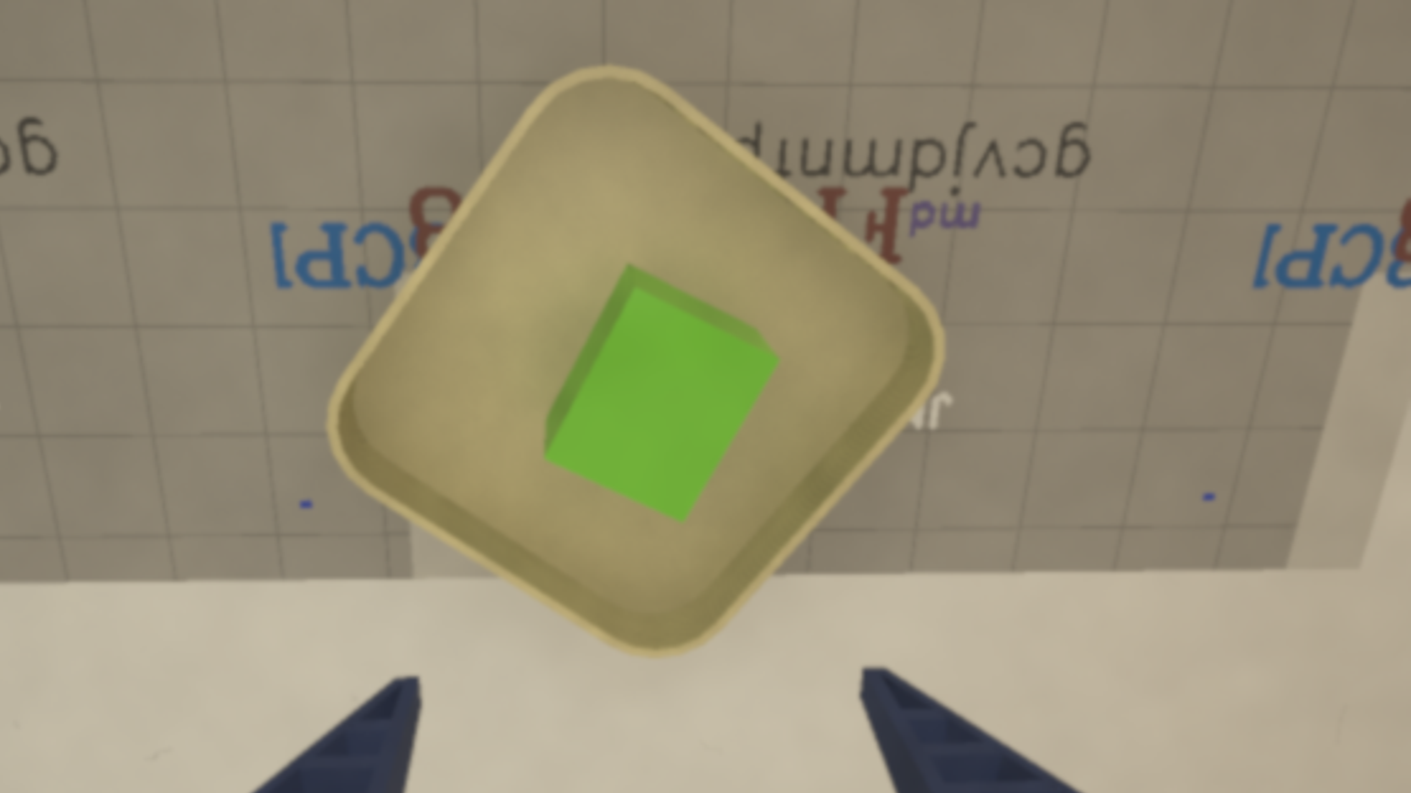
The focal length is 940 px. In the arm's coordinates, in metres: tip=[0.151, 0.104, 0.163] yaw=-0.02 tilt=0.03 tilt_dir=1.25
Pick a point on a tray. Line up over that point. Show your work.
Tray: pixel (535, 316)
Spot straight below the gripper: (614, 463)
Offset right in the image ≈ -0.021 m
Offset up in the image ≈ 0.033 m
Image right, in the arm's axes = (cos(yaw), sin(yaw)) = (cos(-0.02), sin(-0.02)) = (1.000, -0.020)
Image up, in the arm's axes = (-sin(yaw), cos(yaw)) = (0.020, 1.000)
Move = offset right × image right + offset up × image up = -0.021 × (1.000, -0.020) + 0.033 × (0.020, 1.000) = (-0.020, 0.033) m
New position = tip + move = (0.151, 0.104) + (-0.020, 0.033) = (0.131, 0.137) m
Length of the move = √((-0.020)² + 0.033²) = 0.039 m
Lined up before moving (within 0.02 m)? 0.039 ≥ 0.02, so no
